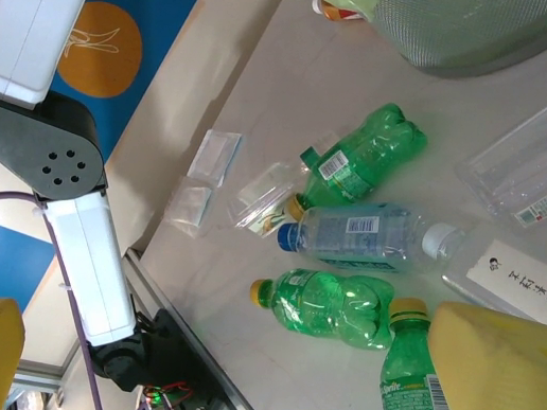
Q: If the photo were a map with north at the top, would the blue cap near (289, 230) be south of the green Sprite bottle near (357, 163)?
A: yes
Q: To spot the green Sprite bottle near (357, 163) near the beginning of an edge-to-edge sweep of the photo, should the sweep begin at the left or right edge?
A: right
